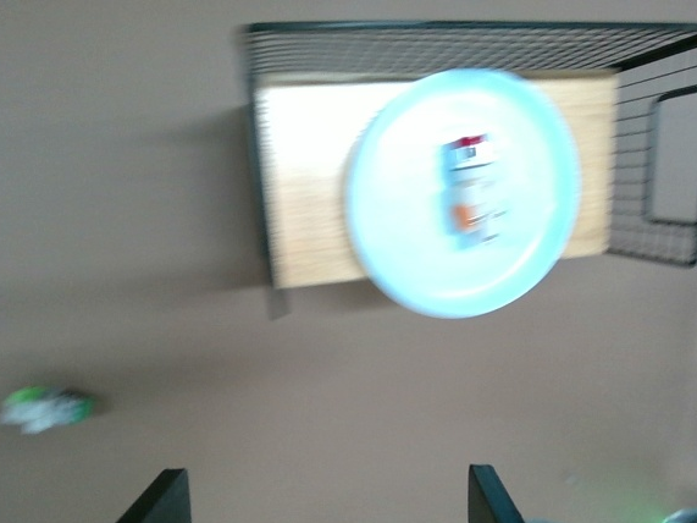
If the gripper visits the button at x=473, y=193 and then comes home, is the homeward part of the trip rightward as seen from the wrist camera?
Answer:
no
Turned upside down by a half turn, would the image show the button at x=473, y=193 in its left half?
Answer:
yes
